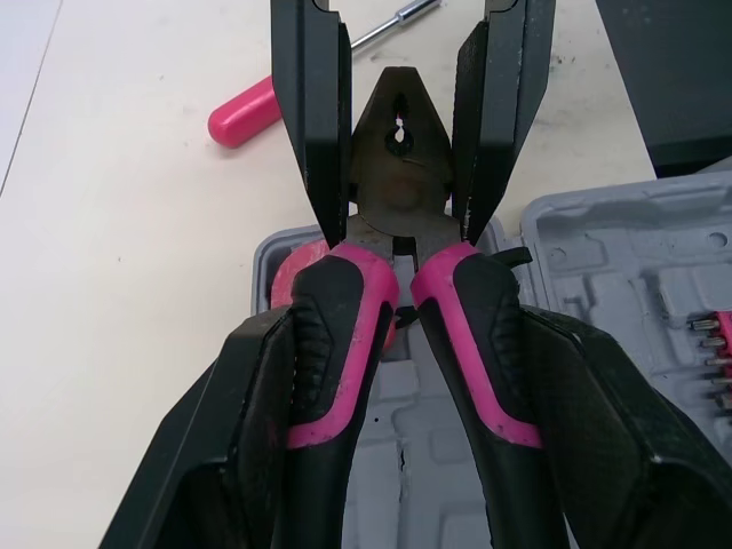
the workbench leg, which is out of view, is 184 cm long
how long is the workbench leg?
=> 184 cm
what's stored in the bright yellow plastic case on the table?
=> the case is actually grey, not yellow, and it has some pink and metal bits in it on the right.
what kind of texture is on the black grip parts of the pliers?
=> small raised ridges
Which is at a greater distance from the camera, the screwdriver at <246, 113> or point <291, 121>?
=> The screwdriver at <246, 113>.
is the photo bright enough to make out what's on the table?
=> yeah, it's lit well enough to see things clearly, though the black parts look quite dark.
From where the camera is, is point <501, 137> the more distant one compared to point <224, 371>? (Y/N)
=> Y.
